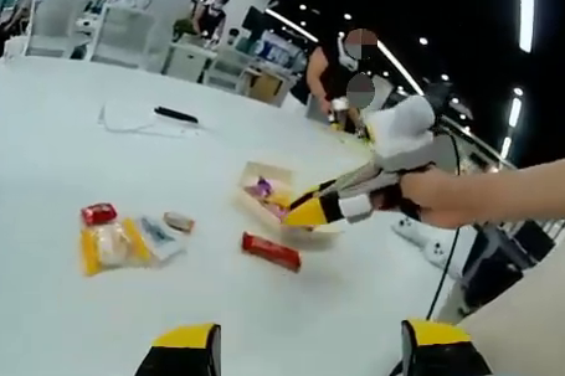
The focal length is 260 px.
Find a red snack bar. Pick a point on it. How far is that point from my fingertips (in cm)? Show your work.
Where the fingertips would meet: pixel (301, 303), depth ~ 12.4 cm
Red snack bar: pixel (282, 256), depth ~ 34.5 cm
Ahead = object depth - fingertip depth = 34.5 - 12.4 = 22.1 cm
Right of the fingertips ~ -3.0 cm
Down from the fingertips ~ 2.2 cm
Distance = sqrt(ahead**2 + right**2 + down**2) = sqrt(22.1**2 + (-3.0)**2 + 2.2**2) = 22.4 cm
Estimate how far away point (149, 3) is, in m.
1.205
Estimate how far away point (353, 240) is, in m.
0.517
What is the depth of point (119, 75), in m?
0.648
